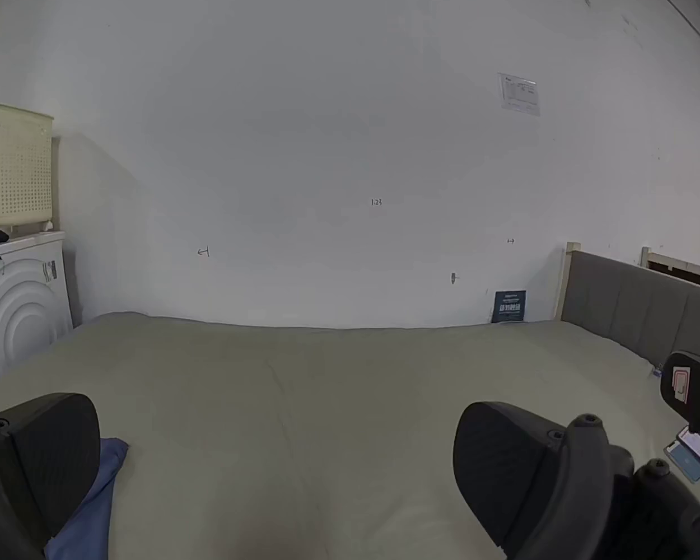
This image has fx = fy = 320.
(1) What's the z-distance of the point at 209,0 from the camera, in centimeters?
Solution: ~83.0cm.
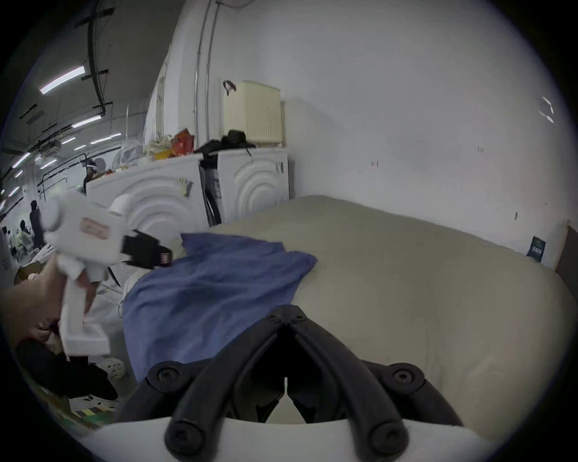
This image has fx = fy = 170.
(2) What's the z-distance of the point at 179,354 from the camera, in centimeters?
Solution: ~20.6cm.
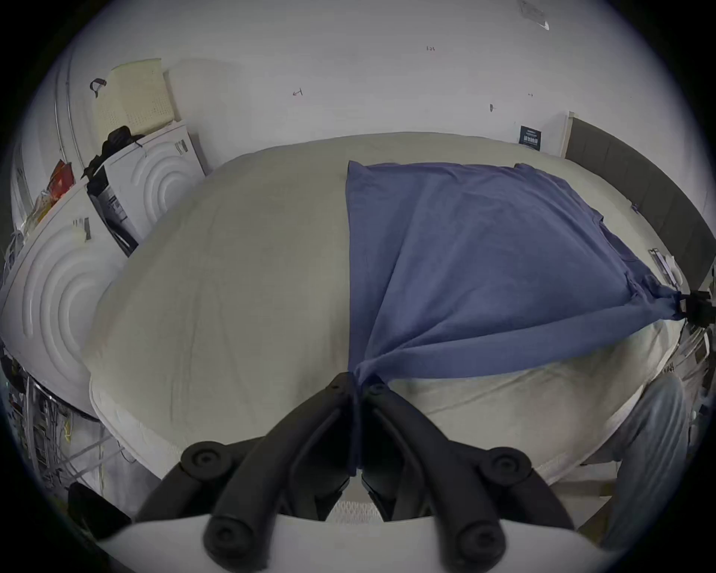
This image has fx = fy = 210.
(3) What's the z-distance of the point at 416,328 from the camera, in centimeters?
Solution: ~16.7cm.
